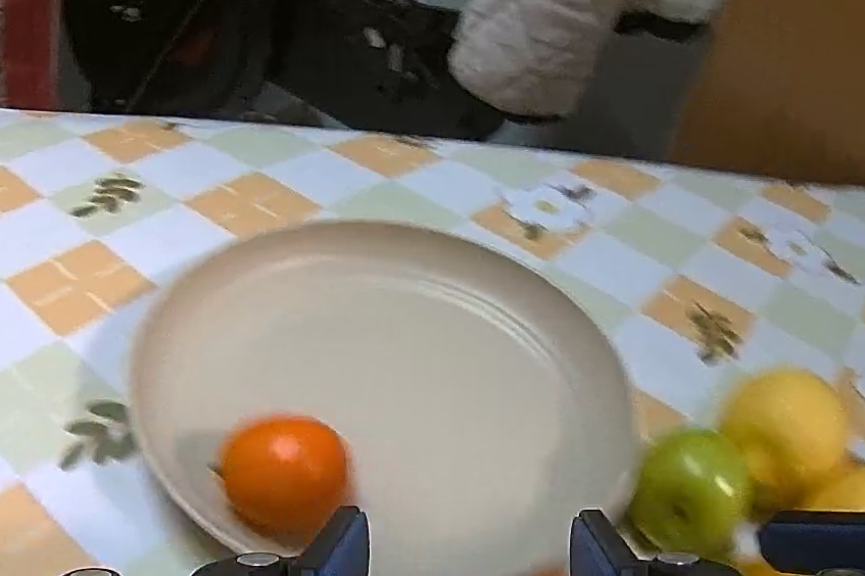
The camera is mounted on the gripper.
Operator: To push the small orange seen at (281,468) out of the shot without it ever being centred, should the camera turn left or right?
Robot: Right
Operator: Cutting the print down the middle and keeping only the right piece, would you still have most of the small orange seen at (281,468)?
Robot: No
